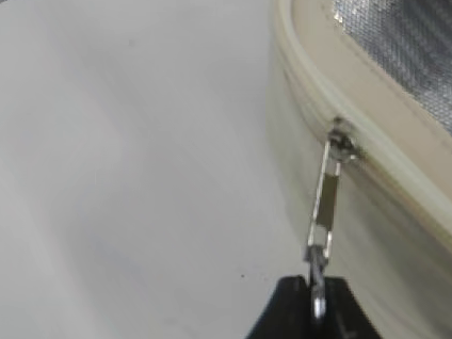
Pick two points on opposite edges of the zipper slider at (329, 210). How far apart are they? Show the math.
Physical size ~ 4.1 cm
Opposite edges: (311, 303), (346, 123)
Size in pixels = sqrt((346 - 311)**2 + (303 - 123)**2) = 183 px
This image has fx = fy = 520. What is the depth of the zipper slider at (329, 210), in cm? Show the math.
Depth = focal length * physical size / size in pixels = 520 * 4.1 / 183 = 11.7 cm
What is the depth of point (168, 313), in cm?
24.4
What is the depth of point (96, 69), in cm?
32.0
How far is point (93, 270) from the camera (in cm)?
25.7
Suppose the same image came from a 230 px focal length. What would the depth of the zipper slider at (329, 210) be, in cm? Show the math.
Depth = focal length * physical size / size in pixels = 230 * 4.1 / 183 = 5.2 cm
